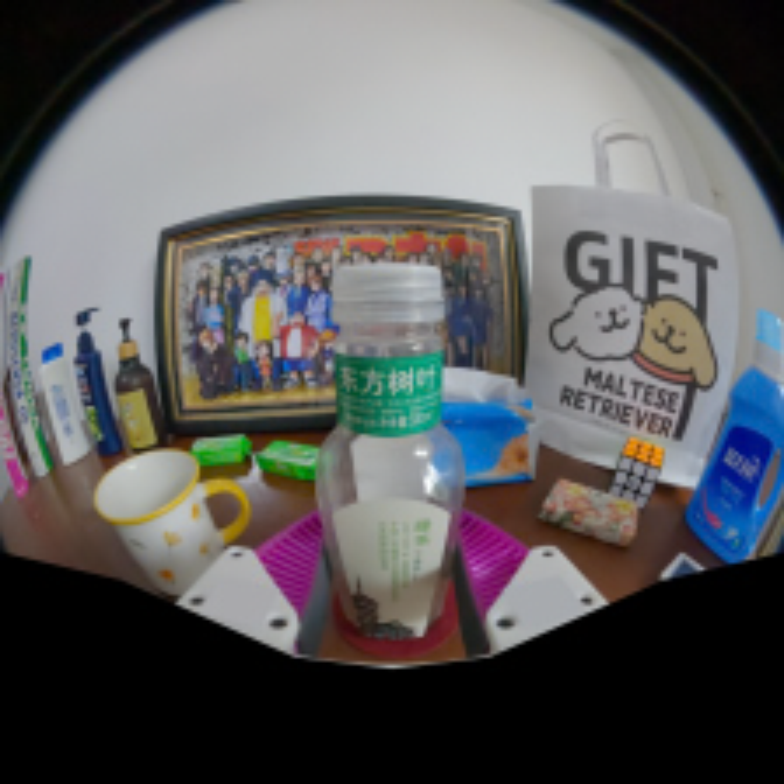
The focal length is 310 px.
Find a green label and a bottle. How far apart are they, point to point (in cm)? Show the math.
Green label: pixel (376, 397), depth ~ 9.5 cm
Bottle: pixel (390, 477), depth ~ 9.4 cm
Difference across the image ~ 2.6 cm
Depth difference = 9.5 - 9.4 = 0.1 cm
Total distance = sqrt(difference across the image**2 + depth difference**2) = sqrt(2.6**2 + 0.1**2) = 2.6 cm
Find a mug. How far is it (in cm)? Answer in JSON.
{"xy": [152, 498], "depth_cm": 18.2}
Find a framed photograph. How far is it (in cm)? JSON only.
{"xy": [246, 334], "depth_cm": 40.5}
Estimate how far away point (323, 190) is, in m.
0.42
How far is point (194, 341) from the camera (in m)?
0.39
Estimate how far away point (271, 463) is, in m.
0.33
